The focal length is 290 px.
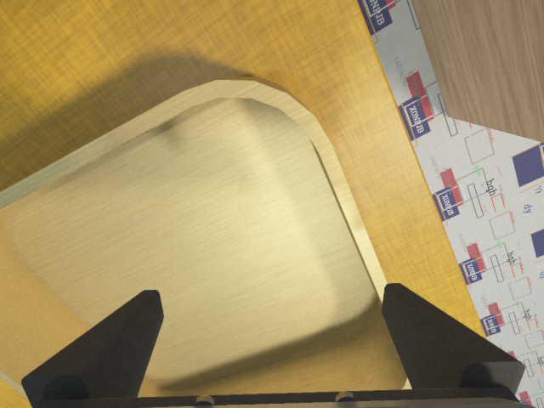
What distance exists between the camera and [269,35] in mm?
181

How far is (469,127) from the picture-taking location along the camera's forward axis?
0.837m

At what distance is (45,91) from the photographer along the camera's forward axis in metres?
0.196

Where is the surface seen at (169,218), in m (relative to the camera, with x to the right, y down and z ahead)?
(-0.083, 0.011, 0.233)

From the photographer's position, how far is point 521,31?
1.509ft

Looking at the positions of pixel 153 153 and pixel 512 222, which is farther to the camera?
pixel 512 222

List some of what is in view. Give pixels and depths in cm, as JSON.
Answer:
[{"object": "bin", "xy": [207, 248], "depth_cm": 24.5}]

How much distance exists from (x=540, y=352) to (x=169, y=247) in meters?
1.690

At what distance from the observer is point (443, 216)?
0.959m

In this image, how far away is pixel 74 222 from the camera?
23.5 centimetres

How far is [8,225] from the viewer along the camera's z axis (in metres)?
0.236

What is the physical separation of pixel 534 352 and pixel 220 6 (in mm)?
1737

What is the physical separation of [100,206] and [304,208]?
16.2 cm

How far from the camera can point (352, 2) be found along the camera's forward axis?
174 millimetres

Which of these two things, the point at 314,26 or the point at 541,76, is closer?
the point at 314,26

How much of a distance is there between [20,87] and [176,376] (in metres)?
0.301

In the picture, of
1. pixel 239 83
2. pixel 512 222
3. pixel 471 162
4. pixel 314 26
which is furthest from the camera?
pixel 512 222

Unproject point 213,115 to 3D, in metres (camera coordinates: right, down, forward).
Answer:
(-0.040, -0.061, 0.199)
